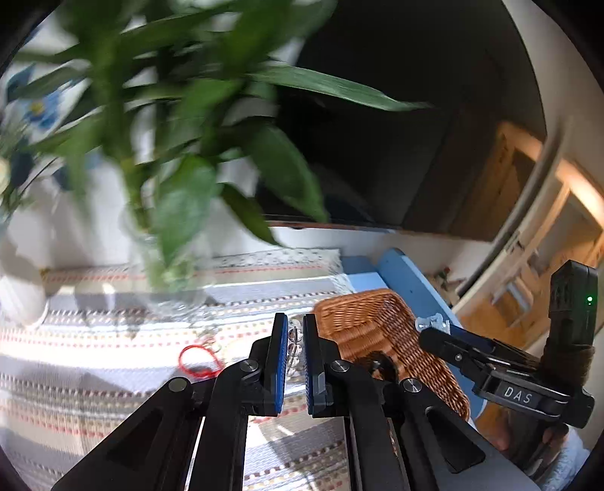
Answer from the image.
Input: Can you measure the surface at (x=459, y=256) to the surface at (x=166, y=332)? Reply in plain English.
Output: Close to 115.8 centimeters.
Input: The surface at (x=124, y=240): less than 46 centimeters from camera?
Output: Yep
Input: please estimate depth for the surface at (x=189, y=368)
Reply in plain English.
Output: About 25.2 centimeters.
Input: In three-dimensional space, how far apart are the surface at (x=189, y=368) and the surface at (x=424, y=174)? Reply in plain English.
Output: The distance is about 42.1 centimeters.
Input: Compute the depth of the surface at (x=166, y=332) in camera coordinates. Reply in plain English.
Output: About 27.3 centimeters.
